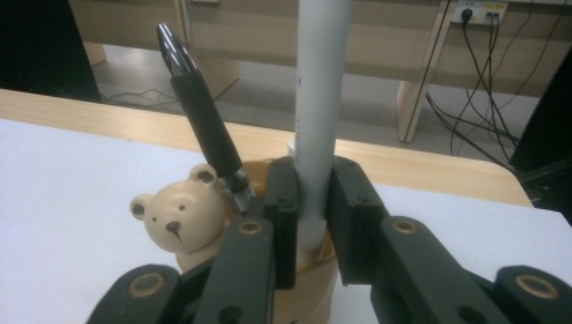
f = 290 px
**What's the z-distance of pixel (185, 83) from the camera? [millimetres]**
approximately 96 millimeters

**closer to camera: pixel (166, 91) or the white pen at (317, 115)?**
the white pen at (317, 115)

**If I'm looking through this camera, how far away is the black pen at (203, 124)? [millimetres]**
approximately 101 millimeters

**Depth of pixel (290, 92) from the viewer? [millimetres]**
approximately 1943 millimeters

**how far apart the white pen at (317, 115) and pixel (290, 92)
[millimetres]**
approximately 1913 millimeters

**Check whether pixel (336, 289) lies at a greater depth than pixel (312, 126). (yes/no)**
yes

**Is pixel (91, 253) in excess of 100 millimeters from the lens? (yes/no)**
yes

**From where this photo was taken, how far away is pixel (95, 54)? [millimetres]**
approximately 2233 millimeters

